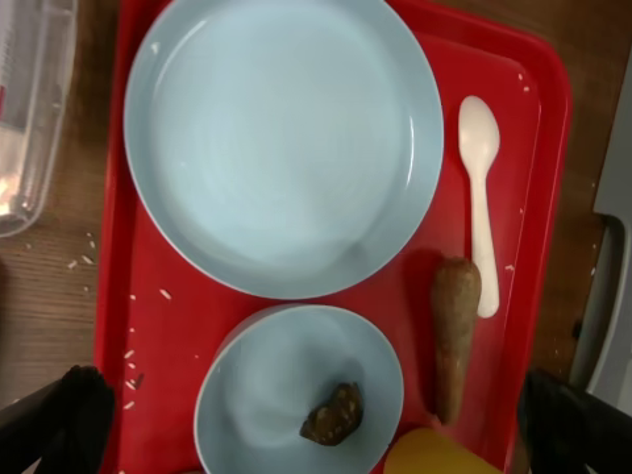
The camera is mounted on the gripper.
Q: How far must the end effector move forward until its tips are level with the white spoon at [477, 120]?
(A) 44 centimeters (B) 23 centimeters (C) 12 centimeters (D) 6 centimeters
A: B
Q: gripper axis vs the white spoon: inside 5 centimeters?
(A) Yes (B) No
A: B
Q: I'm teleoperating. How do I nudge the gripper in its own frame to get to the red serving tray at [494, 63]?
(A) left by 12 centimeters, up by 5 centimeters and forward by 25 centimeters (B) left by 12 centimeters, down by 5 centimeters and forward by 25 centimeters (C) right by 12 centimeters, up by 5 centimeters and forward by 25 centimeters (D) right by 12 centimeters, down by 5 centimeters and forward by 25 centimeters
A: C
